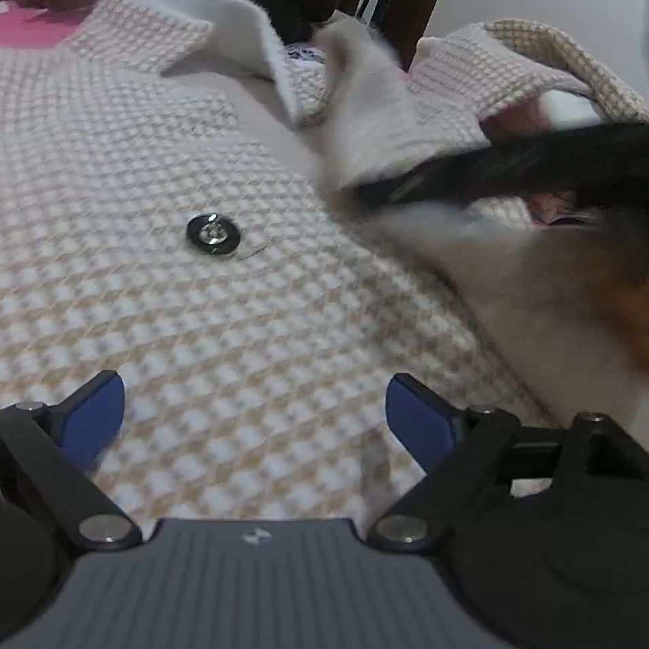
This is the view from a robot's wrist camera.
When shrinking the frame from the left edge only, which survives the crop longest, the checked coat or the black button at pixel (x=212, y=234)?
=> The black button.
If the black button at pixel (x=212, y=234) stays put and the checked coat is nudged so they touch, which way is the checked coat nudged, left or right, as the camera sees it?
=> Right.
